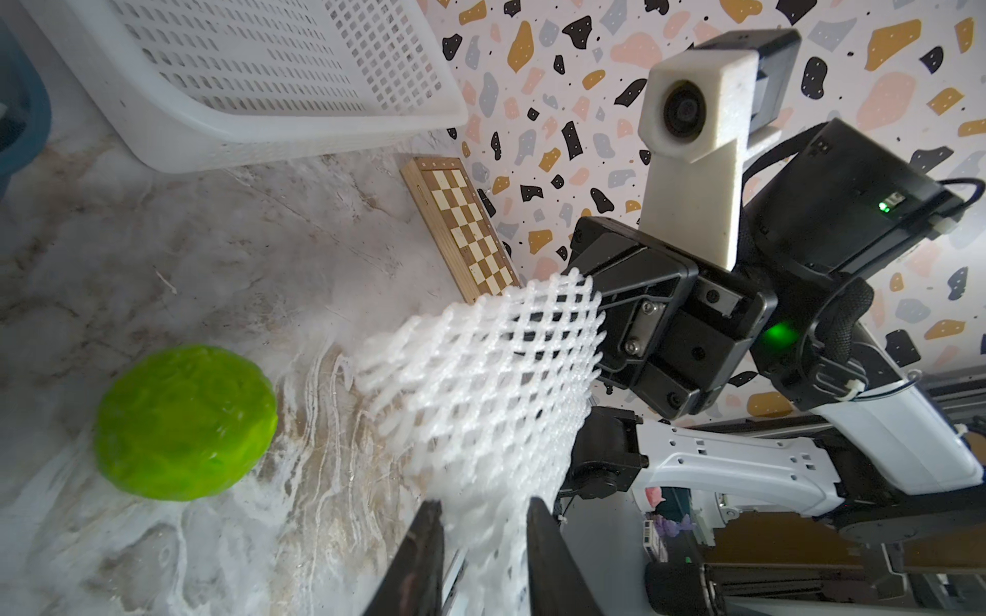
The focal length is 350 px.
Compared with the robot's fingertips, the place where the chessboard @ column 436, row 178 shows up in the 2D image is higher.
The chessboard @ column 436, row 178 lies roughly 43.3 cm from the fingertips.
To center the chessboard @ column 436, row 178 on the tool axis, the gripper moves 6.7 cm left and 3.9 cm up.
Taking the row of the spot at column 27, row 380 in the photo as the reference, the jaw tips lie below it.
